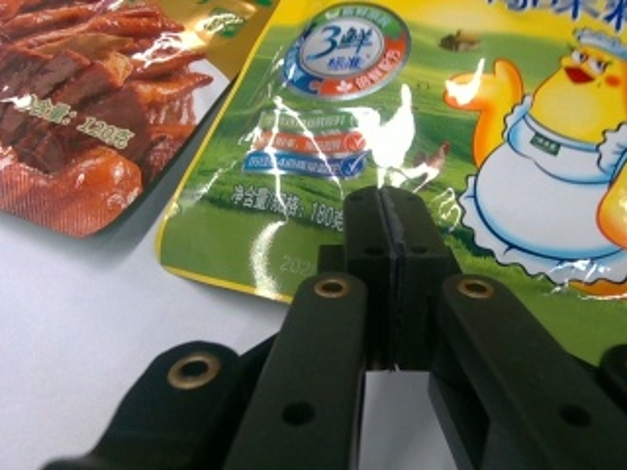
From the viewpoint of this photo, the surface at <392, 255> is seventy-seven millimetres away.
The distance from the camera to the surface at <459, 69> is one hundred eighteen millimetres.
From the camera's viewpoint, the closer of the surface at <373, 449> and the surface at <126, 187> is the surface at <373, 449>.
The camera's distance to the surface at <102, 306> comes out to one hundred twenty-five millimetres.
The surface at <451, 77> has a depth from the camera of one hundred seventeen millimetres.
